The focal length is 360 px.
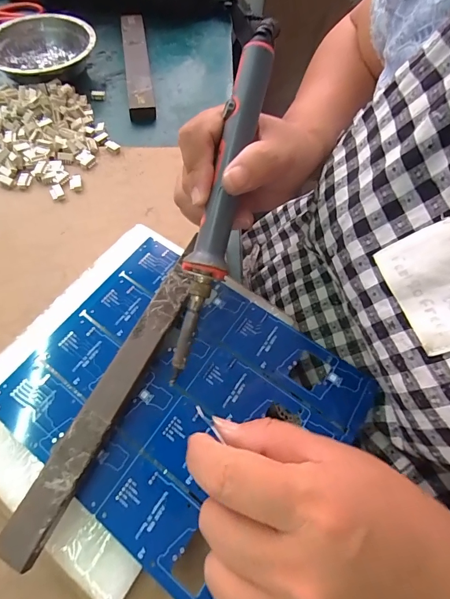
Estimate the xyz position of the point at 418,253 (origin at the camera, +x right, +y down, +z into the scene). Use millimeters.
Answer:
(95, -24, 192)

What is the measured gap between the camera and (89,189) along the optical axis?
1.087 feet

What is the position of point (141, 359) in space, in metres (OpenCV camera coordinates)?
(-0.054, 0.036, 0.227)

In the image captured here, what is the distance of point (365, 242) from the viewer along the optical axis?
21.0cm

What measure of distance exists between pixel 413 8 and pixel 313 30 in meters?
0.68

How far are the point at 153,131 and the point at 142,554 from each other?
37.5 centimetres

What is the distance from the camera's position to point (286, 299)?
1.043ft

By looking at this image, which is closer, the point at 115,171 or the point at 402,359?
the point at 402,359

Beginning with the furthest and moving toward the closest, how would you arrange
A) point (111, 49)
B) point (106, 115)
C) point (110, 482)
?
point (111, 49)
point (106, 115)
point (110, 482)

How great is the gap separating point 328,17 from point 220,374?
836mm

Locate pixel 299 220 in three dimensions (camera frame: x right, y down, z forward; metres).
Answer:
(0.062, -0.071, 0.320)

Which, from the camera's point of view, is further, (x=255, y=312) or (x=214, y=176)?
(x=255, y=312)

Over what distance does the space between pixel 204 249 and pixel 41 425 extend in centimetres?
14.6

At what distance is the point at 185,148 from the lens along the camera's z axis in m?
0.20

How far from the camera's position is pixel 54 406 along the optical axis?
8.73 inches

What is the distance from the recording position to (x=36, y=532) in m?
0.18

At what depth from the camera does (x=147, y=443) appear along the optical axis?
0.22m

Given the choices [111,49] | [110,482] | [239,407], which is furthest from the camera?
[111,49]

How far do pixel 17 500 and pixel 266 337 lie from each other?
0.18m

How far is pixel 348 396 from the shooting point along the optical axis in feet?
0.82

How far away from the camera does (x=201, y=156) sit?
199 mm

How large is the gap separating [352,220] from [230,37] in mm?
427

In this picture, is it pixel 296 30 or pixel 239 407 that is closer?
pixel 239 407
